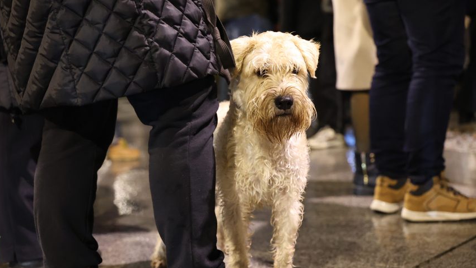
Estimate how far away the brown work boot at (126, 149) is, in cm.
642.6
